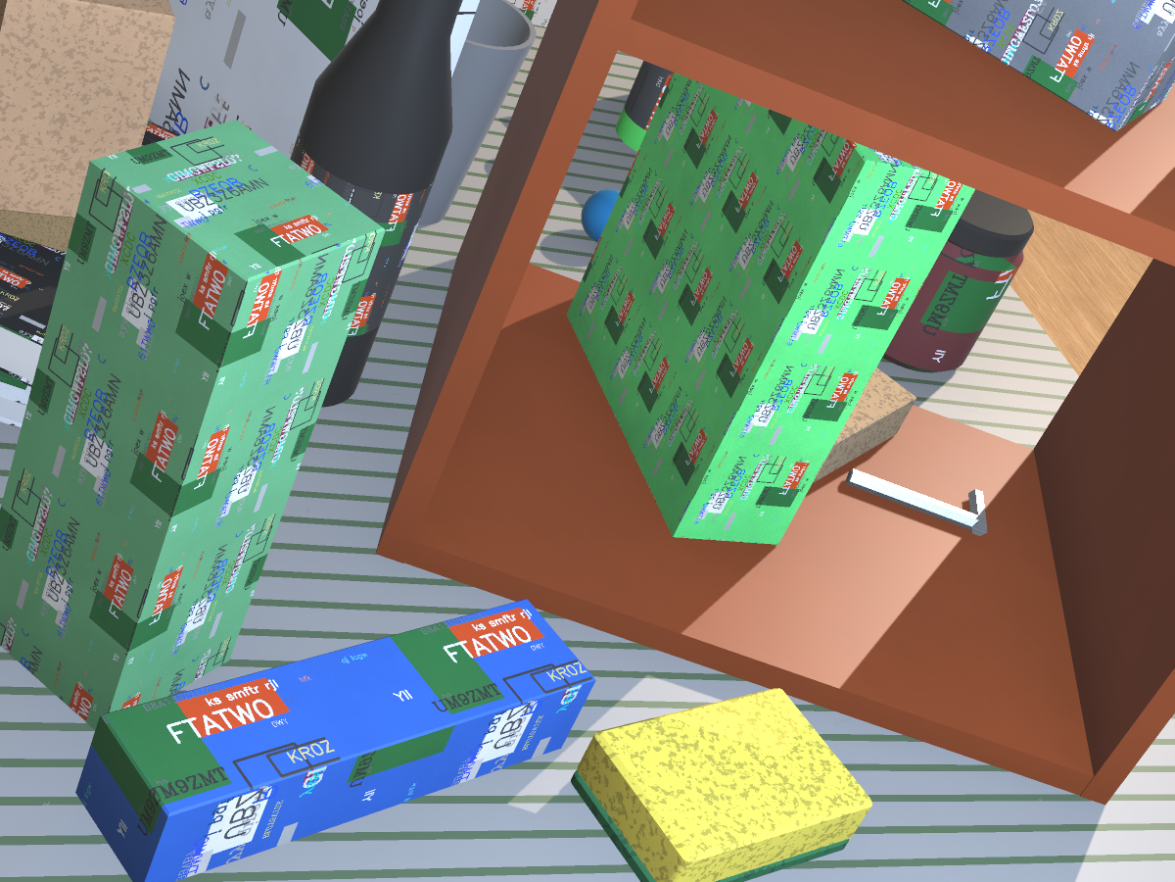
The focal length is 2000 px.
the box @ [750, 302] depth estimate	84.5 centimeters
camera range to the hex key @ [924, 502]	97.5 centimeters
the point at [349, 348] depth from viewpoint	87.4 centimeters
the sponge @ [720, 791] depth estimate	74.5 centimeters
